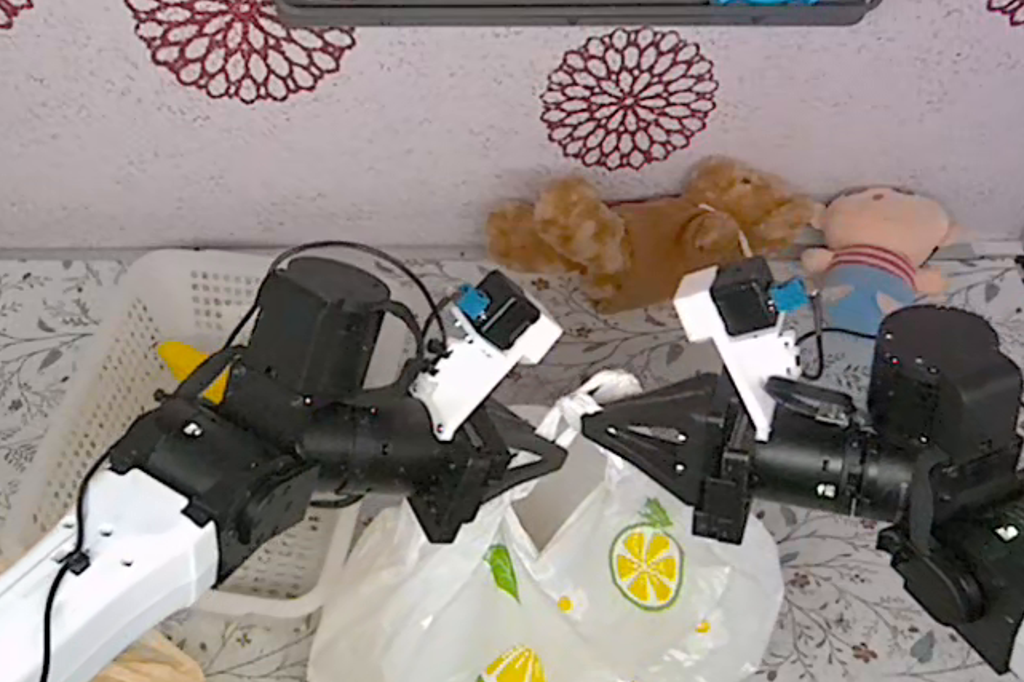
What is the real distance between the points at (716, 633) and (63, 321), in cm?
70.5
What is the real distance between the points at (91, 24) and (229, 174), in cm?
20.5
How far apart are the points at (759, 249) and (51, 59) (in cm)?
69.2
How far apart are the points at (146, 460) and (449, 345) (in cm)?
18.0
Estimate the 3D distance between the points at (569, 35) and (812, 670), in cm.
59.3
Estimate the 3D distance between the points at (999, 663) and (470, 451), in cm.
27.9
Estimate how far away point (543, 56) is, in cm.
111.1
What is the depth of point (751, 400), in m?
0.628
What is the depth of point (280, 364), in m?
0.600
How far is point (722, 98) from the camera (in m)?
1.152
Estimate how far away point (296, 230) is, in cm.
126.8
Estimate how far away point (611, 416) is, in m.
0.683
